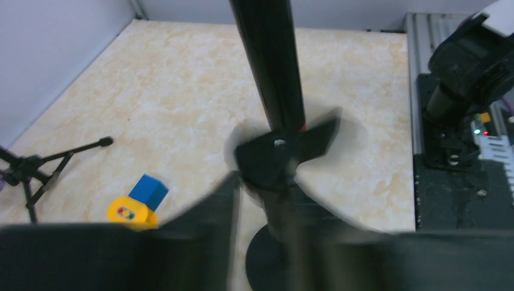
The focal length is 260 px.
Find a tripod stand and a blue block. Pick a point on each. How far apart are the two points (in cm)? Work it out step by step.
Tripod stand: pixel (22, 171), depth ≈ 37.3 cm
Blue block: pixel (148, 192), depth ≈ 36.9 cm
Offset across the image ≈ 18.8 cm
Depth offset = 37.3 − 36.9 = 0.4 cm
Distance = √(offset across the image² + depth offset²) = √(18.8² + 0.4²) = 18.8 cm
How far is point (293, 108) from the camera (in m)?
0.180
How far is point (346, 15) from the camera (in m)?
0.632
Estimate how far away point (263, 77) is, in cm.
16.5
